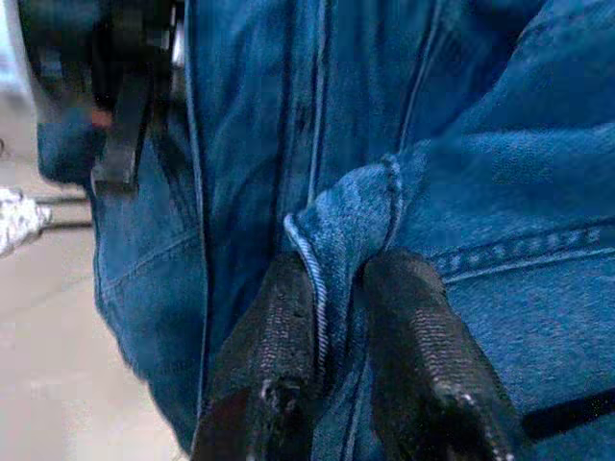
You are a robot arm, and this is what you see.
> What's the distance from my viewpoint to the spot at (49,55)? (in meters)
about 0.109 meters
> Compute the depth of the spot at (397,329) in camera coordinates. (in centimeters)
about 6.7 centimeters
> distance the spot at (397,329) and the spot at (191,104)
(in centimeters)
about 10.5 centimeters
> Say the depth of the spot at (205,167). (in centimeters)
about 14.6 centimeters
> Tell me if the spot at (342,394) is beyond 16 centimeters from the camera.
no
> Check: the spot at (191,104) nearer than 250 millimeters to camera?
yes
